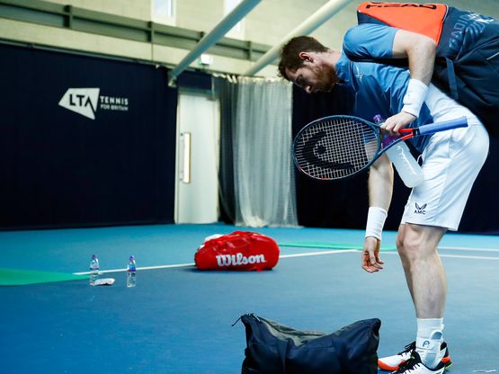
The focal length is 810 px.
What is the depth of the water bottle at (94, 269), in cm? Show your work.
Edges: (94, 253), (93, 284)
Physical span ≈ 21.1 cm
Span in the image = √((94 - 93)² + (284 - 253)²) = 31 px
Depth = focal length × physical span / span in the image = 810 × 21.1 / 31 = 551.3 cm
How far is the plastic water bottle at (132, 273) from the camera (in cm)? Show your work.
Edges: (132, 255), (130, 287)
Physical span ≈ 22.0 cm
Span in the image = √((132 - 130)² + (287 - 255)²) = 32 px
Depth = focal length × physical span / span in the image = 810 × 22.0 / 32 = 556.9 cm
